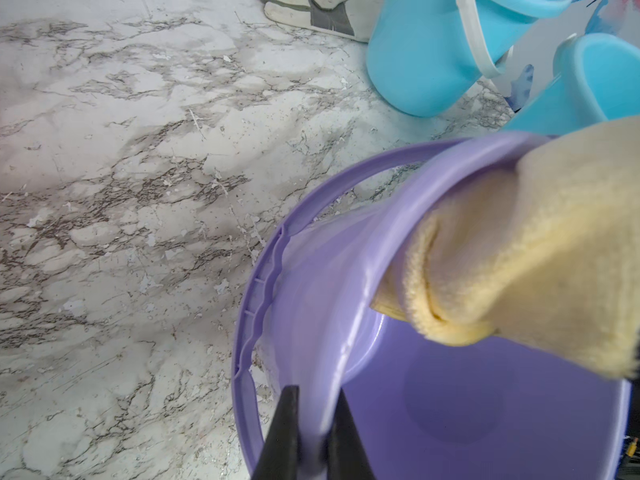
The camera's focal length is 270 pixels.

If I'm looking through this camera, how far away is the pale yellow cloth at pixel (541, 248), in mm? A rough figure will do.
roughly 76 mm
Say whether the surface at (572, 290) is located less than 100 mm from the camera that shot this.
yes
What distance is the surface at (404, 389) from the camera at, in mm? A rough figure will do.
roughly 208 mm
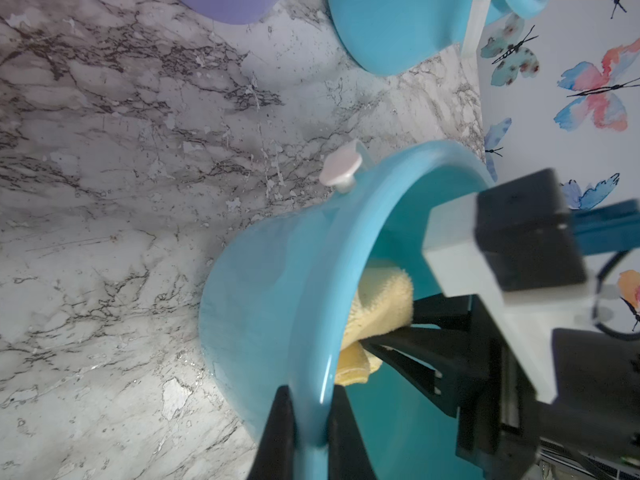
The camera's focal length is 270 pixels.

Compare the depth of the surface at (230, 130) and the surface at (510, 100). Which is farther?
the surface at (510, 100)
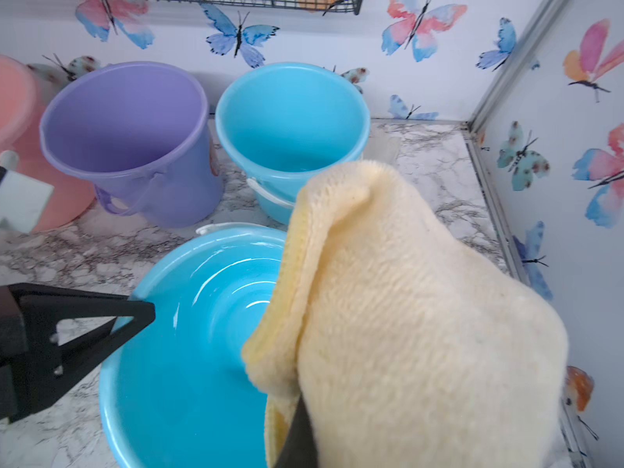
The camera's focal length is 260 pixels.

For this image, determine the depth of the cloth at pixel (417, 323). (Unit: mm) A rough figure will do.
roughly 66 mm
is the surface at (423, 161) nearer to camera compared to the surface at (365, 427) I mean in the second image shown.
yes
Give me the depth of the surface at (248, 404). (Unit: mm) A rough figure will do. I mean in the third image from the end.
roughly 153 mm
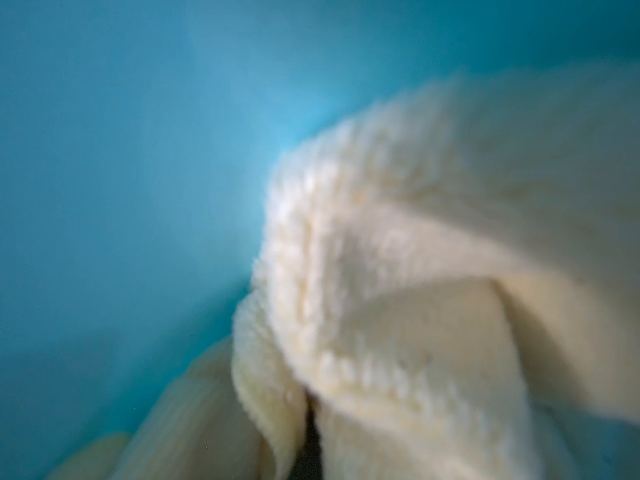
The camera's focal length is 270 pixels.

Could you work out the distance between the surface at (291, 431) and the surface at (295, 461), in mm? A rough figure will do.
roughly 8 mm
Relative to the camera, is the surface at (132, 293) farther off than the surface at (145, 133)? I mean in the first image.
no
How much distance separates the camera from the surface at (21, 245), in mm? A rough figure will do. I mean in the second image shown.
roughly 162 mm
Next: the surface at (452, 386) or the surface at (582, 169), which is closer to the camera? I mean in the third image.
the surface at (452, 386)
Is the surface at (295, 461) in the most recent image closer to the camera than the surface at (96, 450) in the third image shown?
yes
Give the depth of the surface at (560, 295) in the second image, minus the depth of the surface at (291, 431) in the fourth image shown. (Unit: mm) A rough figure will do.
26 mm
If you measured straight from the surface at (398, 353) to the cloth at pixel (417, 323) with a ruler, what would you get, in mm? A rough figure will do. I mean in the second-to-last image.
roughly 9 mm
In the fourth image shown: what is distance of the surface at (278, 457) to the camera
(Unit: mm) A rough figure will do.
roughly 68 mm
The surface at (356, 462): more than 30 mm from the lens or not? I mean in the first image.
yes
